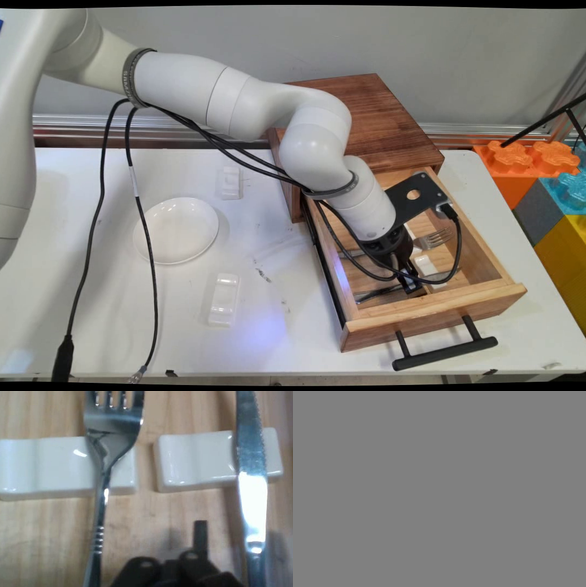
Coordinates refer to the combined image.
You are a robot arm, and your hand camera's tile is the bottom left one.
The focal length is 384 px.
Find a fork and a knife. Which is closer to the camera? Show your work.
Fork: at (108, 432), depth ≈ 20.5 cm
Knife: at (250, 461), depth ≈ 22.5 cm
Depths: 20.5 < 22.5
Closer: fork
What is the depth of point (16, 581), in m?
0.210
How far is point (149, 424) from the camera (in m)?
0.241
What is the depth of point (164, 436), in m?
0.223
